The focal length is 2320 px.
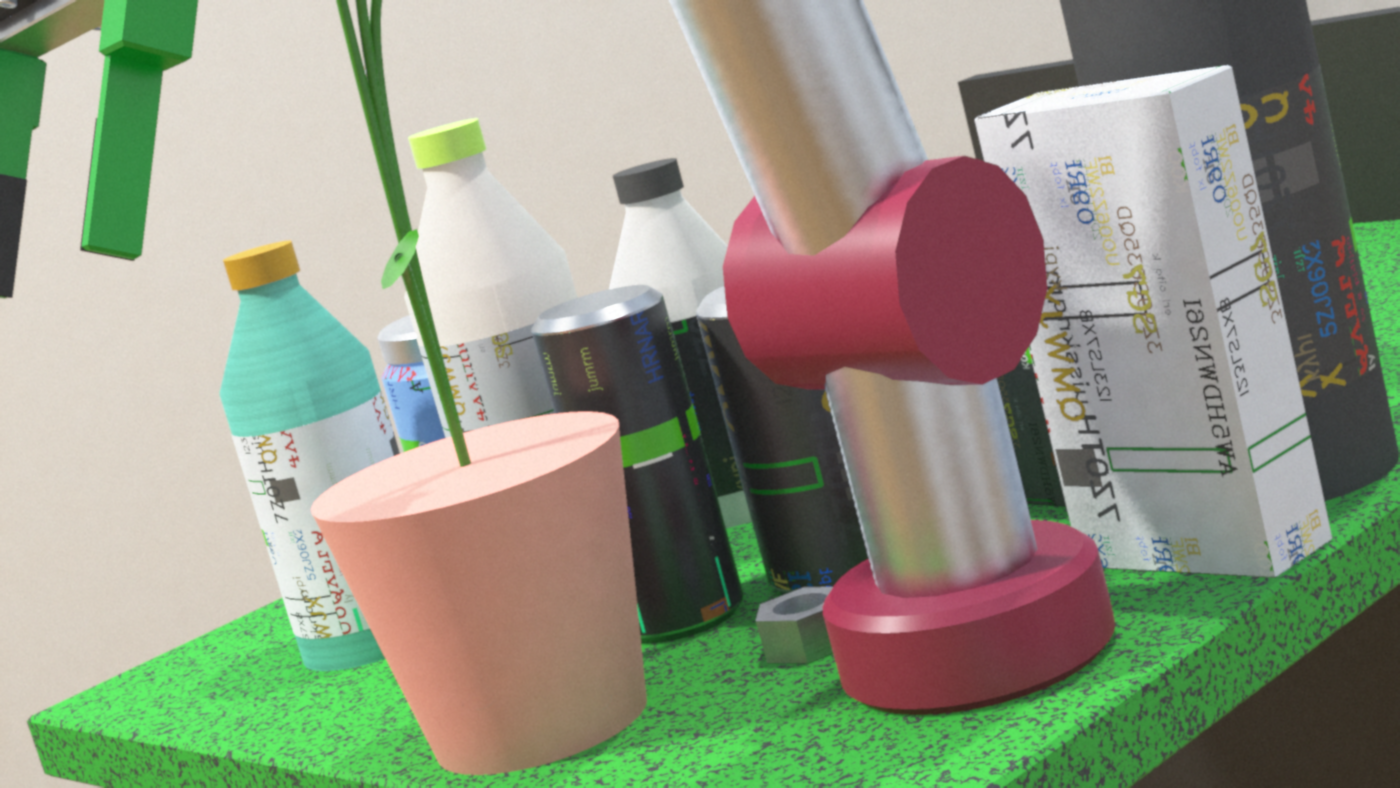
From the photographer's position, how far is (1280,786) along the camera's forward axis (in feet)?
4.923

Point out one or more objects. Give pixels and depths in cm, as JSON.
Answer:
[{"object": "bottle", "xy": [302, 441], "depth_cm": 96.4}, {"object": "can", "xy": [660, 451], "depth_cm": 88.9}]

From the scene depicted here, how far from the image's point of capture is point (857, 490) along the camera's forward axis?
77.3 cm

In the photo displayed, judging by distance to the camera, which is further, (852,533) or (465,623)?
(852,533)

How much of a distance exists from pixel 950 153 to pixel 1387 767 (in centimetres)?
310.6

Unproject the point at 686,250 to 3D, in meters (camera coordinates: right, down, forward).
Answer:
(-0.006, -0.064, 1.026)

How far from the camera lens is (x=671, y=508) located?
89.3 cm

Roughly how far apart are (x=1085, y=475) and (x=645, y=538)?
0.171m

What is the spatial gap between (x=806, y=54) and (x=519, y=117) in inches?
130.23

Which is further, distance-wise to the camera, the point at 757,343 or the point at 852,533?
the point at 852,533

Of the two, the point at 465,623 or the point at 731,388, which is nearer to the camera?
the point at 465,623

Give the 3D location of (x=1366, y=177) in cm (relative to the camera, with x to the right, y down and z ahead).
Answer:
(37.6, -12.2, 130.9)

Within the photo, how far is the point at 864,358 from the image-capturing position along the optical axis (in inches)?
29.24

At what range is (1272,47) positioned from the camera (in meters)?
0.834

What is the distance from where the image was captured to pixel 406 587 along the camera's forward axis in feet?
2.589

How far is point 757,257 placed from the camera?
762 millimetres

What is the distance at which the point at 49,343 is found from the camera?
3583 millimetres

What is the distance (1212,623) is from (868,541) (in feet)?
0.386
